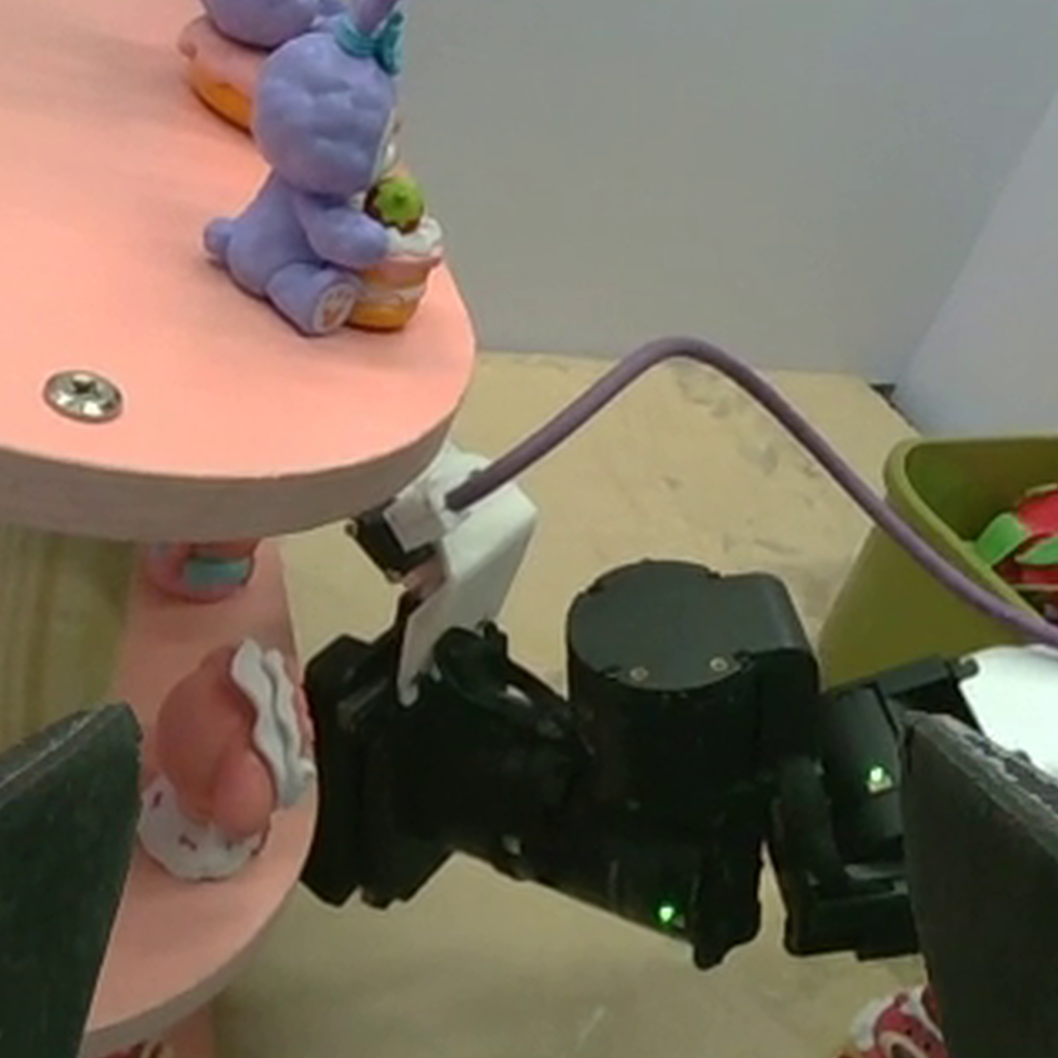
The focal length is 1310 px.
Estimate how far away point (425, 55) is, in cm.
89.2
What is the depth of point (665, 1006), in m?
0.614
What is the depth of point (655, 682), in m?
0.353
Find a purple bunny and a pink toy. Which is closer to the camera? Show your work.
Purple bunny: pixel (302, 245), depth ≈ 27.4 cm
Pink toy: pixel (235, 729), depth ≈ 34.0 cm
Compare the depths: 27.4 < 34.0
Closer to the camera: purple bunny
